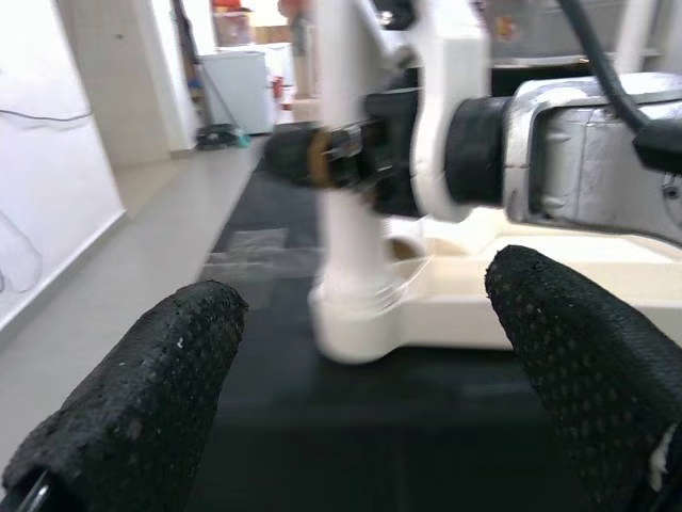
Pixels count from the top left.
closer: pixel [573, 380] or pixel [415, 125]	pixel [573, 380]
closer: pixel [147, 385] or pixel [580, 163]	pixel [147, 385]
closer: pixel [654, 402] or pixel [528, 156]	pixel [654, 402]
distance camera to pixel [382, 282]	0.261 metres
